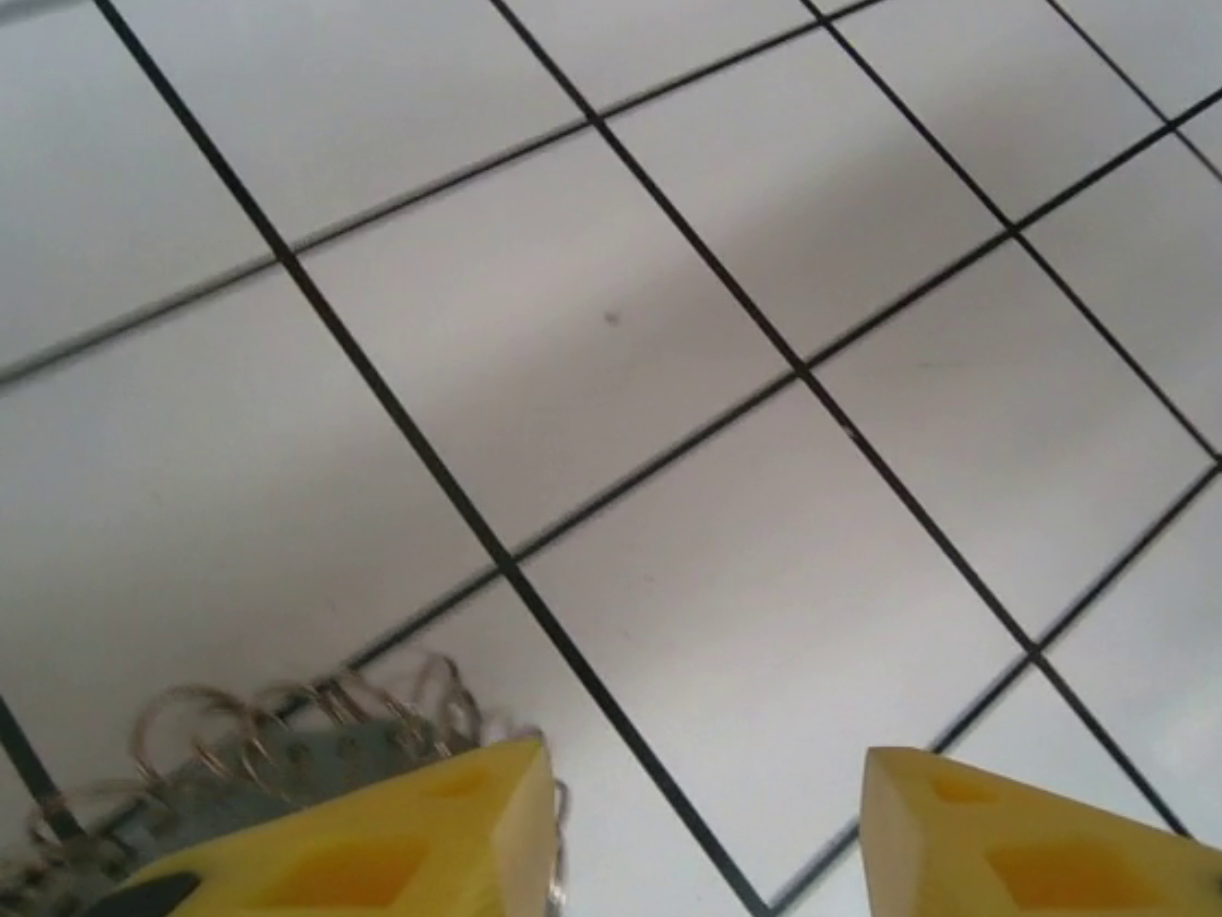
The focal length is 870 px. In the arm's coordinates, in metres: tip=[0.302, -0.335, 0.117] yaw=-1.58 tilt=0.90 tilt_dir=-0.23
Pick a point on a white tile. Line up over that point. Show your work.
White tile: at (782, 156)
Spot straight below the gripper: (572, 817)
Offset right in the image ≈ 0.053 m
Offset up in the image ≈ 0.196 m
Image right, in the arm's axes = (cos(yaw), sin(yaw)) = (cos(-1.58), sin(-1.58)) = (-0.009, -1.000)
Image up, in the arm's axes = (-sin(yaw), cos(yaw)) = (1.000, -0.009)
Move = offset right * image right + offset up * image up = 0.053 * (-0.009, -1.000) + 0.196 * (1.000, -0.009) = (0.196, -0.055) m
Target = tip + move = (0.302, -0.335) + (0.196, -0.055) = (0.498, -0.390) m
Length of the move = sqrt(0.196^2 + (-0.055)^2) = 0.204 m
Lined up before moving (within 0.02 m)? 0.204 >= 0.02, so no
